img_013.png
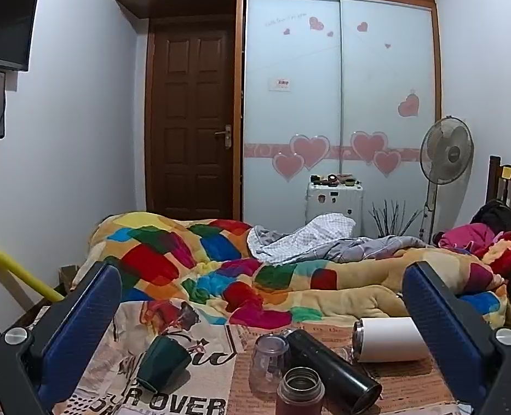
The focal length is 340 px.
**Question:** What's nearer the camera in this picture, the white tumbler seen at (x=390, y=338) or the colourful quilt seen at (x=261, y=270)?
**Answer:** Of the two, the white tumbler seen at (x=390, y=338) and the colourful quilt seen at (x=261, y=270), the one nearest the camera is the white tumbler.

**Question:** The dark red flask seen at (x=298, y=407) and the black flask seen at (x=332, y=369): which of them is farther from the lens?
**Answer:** Ranking the dark red flask seen at (x=298, y=407) and the black flask seen at (x=332, y=369) by depth, the farther comes out as the black flask.

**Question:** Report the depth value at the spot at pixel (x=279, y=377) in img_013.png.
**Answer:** The distance from the camera to the spot at pixel (x=279, y=377) in img_013.png comes out to 501 mm.

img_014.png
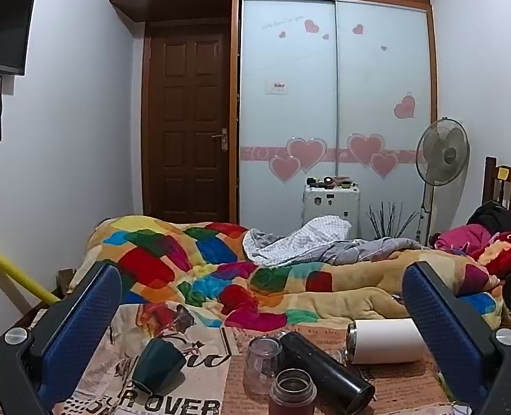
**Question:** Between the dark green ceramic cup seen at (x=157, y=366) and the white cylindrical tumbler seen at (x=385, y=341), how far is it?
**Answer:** distance from the white cylindrical tumbler seen at (x=385, y=341) to the dark green ceramic cup seen at (x=157, y=366) is roughly 383 mm

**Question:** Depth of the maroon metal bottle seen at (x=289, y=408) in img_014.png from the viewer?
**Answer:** The range from the camera to the maroon metal bottle seen at (x=289, y=408) in img_014.png is 361 mm.

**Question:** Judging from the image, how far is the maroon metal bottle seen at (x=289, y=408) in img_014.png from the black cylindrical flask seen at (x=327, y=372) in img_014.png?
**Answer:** As the crow flies, the maroon metal bottle seen at (x=289, y=408) in img_014.png to the black cylindrical flask seen at (x=327, y=372) in img_014.png is 136 mm.

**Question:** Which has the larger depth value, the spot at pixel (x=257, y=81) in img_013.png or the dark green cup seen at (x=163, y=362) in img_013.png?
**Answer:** When the spot at pixel (x=257, y=81) in img_013.png and the dark green cup seen at (x=163, y=362) in img_013.png are compared by camera distance, the farther is the spot at pixel (x=257, y=81) in img_013.png.

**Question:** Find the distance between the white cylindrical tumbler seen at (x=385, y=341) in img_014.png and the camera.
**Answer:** The picture puts the white cylindrical tumbler seen at (x=385, y=341) in img_014.png at a depth of 523 mm.

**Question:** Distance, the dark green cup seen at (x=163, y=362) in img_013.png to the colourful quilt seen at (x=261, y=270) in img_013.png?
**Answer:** distance from the dark green cup seen at (x=163, y=362) in img_013.png to the colourful quilt seen at (x=261, y=270) in img_013.png is roughly 641 mm

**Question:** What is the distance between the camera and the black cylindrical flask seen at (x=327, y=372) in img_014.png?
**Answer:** The black cylindrical flask seen at (x=327, y=372) in img_014.png sits 477 mm from the camera.

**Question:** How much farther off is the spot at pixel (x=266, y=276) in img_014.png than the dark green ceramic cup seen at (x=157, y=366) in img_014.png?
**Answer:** Relative to the camera, the spot at pixel (x=266, y=276) in img_014.png is deeper than the dark green ceramic cup seen at (x=157, y=366) in img_014.png by 602 mm.

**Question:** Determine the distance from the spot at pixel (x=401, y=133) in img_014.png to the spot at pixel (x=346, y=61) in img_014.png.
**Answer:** A straight line from the spot at pixel (x=401, y=133) in img_014.png to the spot at pixel (x=346, y=61) in img_014.png would be 685 mm long.

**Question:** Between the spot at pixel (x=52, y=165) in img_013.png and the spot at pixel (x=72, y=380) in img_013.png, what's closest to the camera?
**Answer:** Of the spot at pixel (x=52, y=165) in img_013.png and the spot at pixel (x=72, y=380) in img_013.png, the shallower in depth is the spot at pixel (x=72, y=380) in img_013.png.

